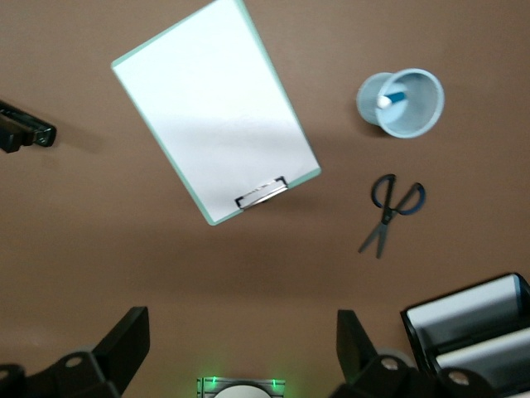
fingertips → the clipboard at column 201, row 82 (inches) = 16.9
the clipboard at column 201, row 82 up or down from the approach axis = up
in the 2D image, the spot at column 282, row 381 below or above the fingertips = below
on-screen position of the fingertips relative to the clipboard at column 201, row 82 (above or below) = below
